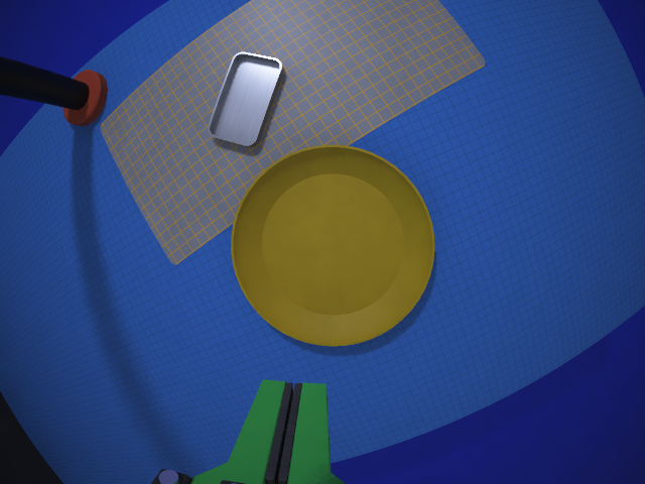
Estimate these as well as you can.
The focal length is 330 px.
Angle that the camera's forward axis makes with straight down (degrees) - 9 deg
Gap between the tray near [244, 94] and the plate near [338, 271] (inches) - 1.6 in
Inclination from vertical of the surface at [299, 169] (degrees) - 52 deg
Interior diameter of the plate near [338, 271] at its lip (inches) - 9.2 in
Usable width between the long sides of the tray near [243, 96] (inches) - 2.5 in
